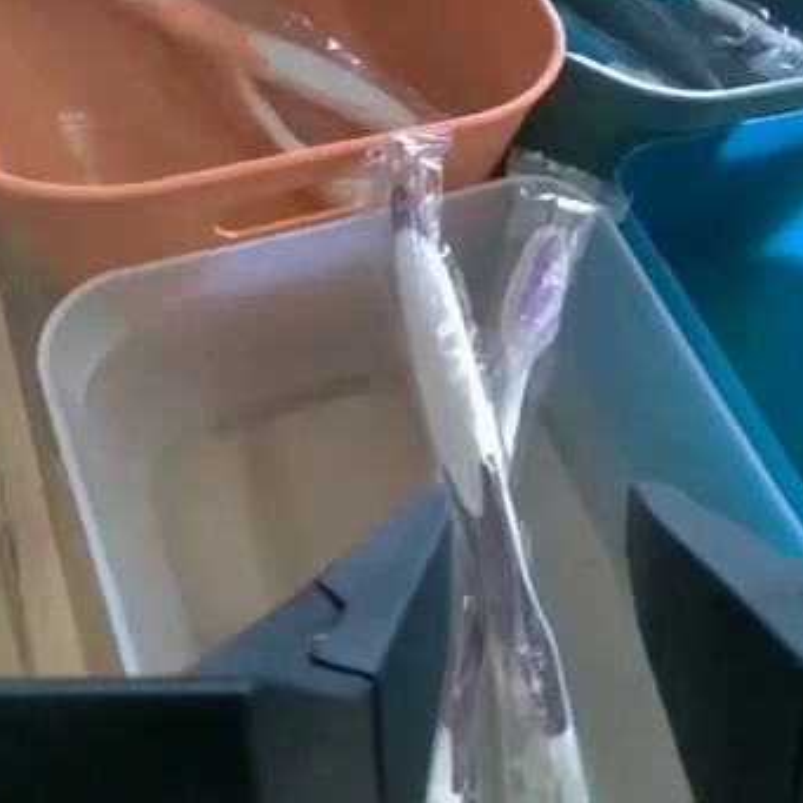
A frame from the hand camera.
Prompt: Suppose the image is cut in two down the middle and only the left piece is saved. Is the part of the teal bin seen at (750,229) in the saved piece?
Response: no

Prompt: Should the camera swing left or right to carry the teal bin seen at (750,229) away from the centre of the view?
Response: left

